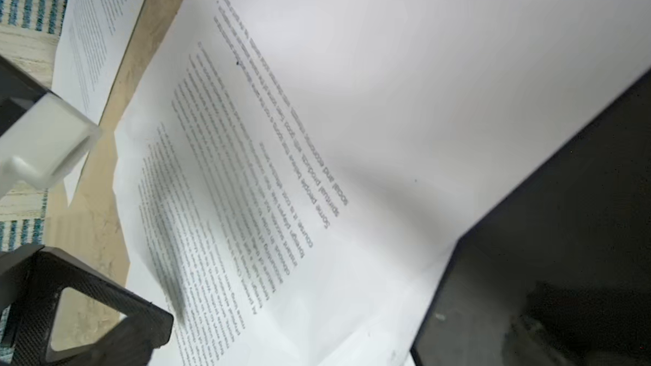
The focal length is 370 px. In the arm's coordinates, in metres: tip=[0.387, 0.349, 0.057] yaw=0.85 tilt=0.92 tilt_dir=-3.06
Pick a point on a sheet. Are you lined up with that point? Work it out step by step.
Sheet: pixel (408, 30)
Spot straight below the gripper: (401, 305)
Error right in the image ~ 0.007 m
Error up in the image ~ 0.086 m
Image right, in the arm's axes = (cos(yaw), sin(yaw)) = (cos(0.85), sin(0.85)) = (0.660, 0.751)
Image up, in the arm's axes = (-sin(yaw), cos(yaw)) = (-0.751, 0.660)
Move = error right * image right + error up * image up = 0.007 * (0.660, 0.751) + 0.086 * (-0.751, 0.660) = (-0.060, 0.062) m
Goal = tip + move = (0.387, 0.349) + (-0.060, 0.062) = (0.327, 0.411) m
Distance to move = sqrt((-0.060)**2 + 0.062**2) = 0.086 m
Lined up (within 0.02 m)? 0.086 >= 0.02, so no
